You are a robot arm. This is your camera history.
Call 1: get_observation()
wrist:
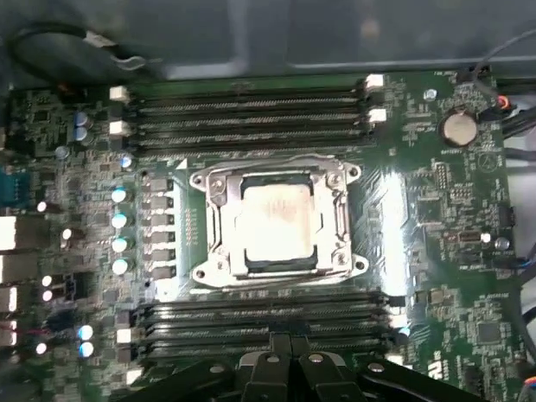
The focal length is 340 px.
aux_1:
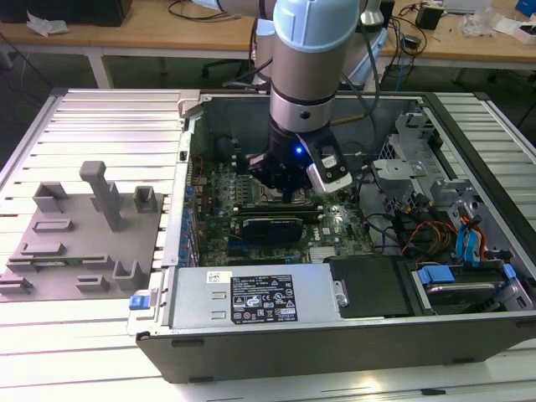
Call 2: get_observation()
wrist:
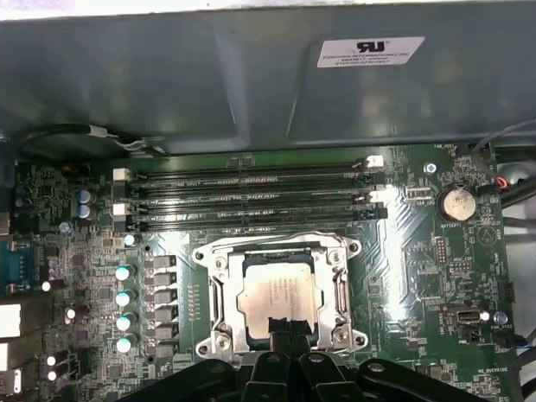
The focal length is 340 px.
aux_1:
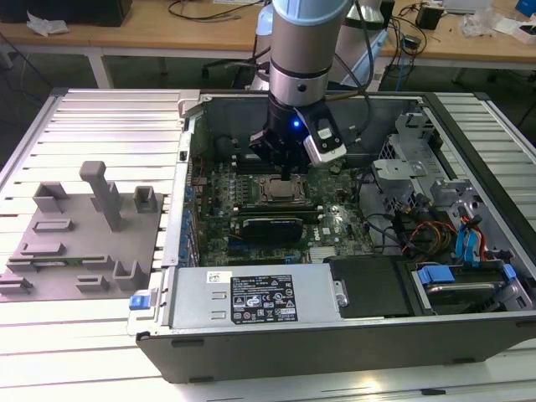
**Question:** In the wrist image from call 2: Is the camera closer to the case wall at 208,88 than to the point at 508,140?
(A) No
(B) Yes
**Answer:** (B) Yes

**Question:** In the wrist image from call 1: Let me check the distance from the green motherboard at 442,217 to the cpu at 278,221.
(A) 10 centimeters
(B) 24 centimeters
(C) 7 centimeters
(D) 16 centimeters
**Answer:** (A) 10 centimeters

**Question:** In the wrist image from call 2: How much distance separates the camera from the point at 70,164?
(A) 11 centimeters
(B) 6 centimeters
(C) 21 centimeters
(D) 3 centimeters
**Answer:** (C) 21 centimeters

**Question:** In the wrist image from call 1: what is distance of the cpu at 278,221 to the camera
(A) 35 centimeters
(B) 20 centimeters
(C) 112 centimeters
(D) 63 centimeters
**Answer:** (B) 20 centimeters

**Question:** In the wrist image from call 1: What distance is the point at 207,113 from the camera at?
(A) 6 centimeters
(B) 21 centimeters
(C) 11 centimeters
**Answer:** (B) 21 centimeters

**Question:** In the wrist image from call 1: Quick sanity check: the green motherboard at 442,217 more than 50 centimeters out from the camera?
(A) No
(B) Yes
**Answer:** (A) No

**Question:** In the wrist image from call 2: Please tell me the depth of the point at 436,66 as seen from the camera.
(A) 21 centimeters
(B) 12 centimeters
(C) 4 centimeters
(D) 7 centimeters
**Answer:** (B) 12 centimeters

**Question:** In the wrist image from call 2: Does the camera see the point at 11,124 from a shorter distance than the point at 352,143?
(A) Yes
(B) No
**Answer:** (A) Yes

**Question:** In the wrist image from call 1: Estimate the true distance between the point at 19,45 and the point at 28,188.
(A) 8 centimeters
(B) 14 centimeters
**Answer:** (A) 8 centimeters

